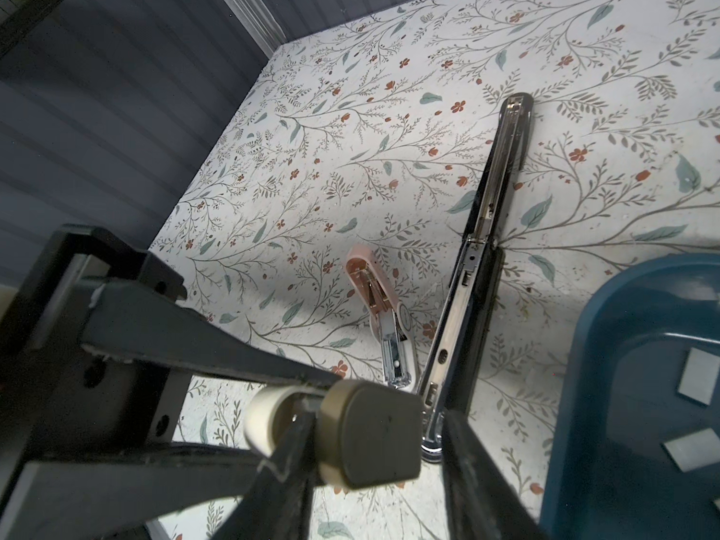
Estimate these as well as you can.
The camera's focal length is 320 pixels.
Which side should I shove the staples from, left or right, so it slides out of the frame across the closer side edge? left
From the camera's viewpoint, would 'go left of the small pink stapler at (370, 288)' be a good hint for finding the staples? no
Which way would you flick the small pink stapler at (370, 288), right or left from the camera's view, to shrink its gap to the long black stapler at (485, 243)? right
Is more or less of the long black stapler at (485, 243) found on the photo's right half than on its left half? more
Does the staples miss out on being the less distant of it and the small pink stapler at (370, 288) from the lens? no
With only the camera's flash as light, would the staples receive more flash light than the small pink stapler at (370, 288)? yes
